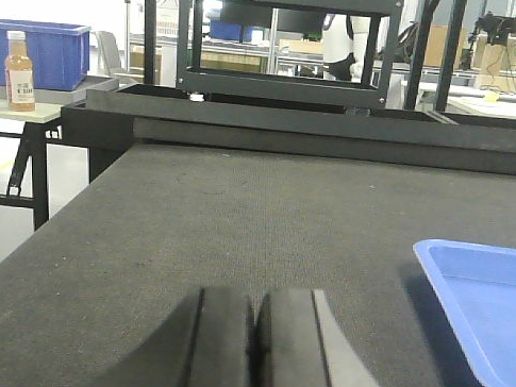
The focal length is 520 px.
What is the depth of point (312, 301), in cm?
10.7
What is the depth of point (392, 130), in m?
0.96
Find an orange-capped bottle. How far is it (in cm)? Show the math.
Location: (19, 71)
Endpoints: (18, 30), (21, 110)
Apparent size = √((21 − 18)² + (110 − 30)²) = 80 px
Physical size ≈ 19.4 cm
Distance from the camera = focal length × physical size ÷ apparent size = 520 × 19.4 ÷ 80 = 126.1 cm
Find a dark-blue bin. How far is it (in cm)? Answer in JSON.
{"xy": [60, 54], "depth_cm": 136.7}
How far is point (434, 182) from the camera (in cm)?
88.9
